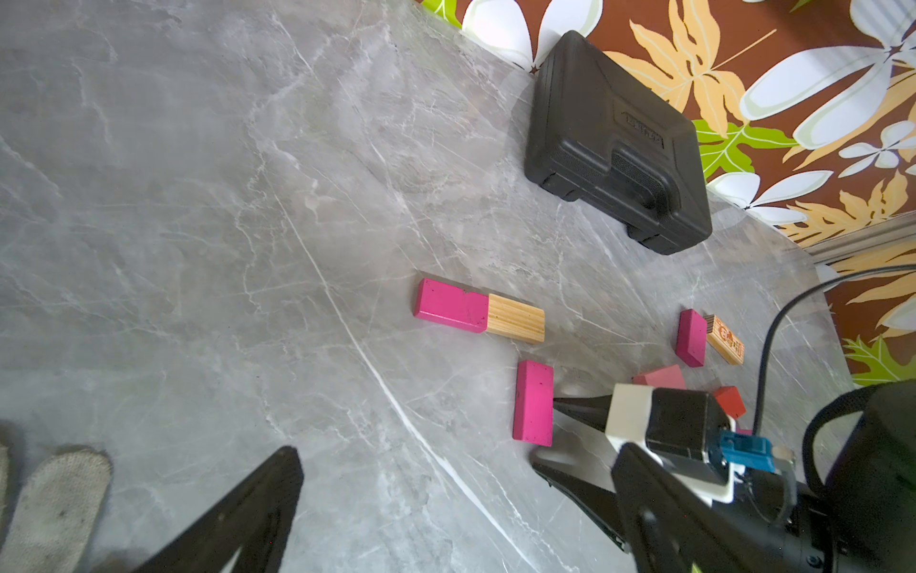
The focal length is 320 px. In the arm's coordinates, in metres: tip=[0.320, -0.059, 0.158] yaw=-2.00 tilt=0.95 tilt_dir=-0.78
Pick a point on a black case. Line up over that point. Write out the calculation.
Black case: at (612, 152)
Going straight down, the gripper lands at: (363, 445)
Error right in the image: about 0.222 m
Error up in the image: about 0.265 m
Image right, in the arm's axes = (cos(yaw), sin(yaw)) = (cos(-2.00), sin(-2.00)) = (-0.416, -0.909)
Image up, in the arm's axes = (-sin(yaw), cos(yaw)) = (0.909, -0.416)
Move = error right * image right + error up * image up = 0.222 * (-0.416, -0.909) + 0.265 * (0.909, -0.416) = (0.149, -0.312) m
Target = tip + move = (0.320, -0.059) + (0.149, -0.312) = (0.469, -0.371) m
Distance to move = sqrt(0.149^2 + (-0.312)^2) = 0.346 m
Lined up already (within 0.02 m)? 0.346 >= 0.02, so no
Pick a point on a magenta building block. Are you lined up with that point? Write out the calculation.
Magenta building block: at (692, 329)
Going straight down, the gripper lands at: (363, 445)
Error right in the image: about 0.370 m
Error up in the image: about 0.110 m
Image right, in the arm's axes = (cos(yaw), sin(yaw)) = (cos(-2.00), sin(-2.00)) = (-0.416, -0.909)
Image up, in the arm's axes = (-sin(yaw), cos(yaw)) = (0.909, -0.416)
Move = error right * image right + error up * image up = 0.370 * (-0.416, -0.909) + 0.110 * (0.909, -0.416) = (-0.054, -0.382) m
Target = tip + move = (0.320, -0.059) + (-0.054, -0.382) = (0.266, -0.441) m
Distance to move = sqrt((-0.054)^2 + (-0.382)^2) = 0.386 m
Lined up (within 0.02 m)? 0.386 >= 0.02, so no
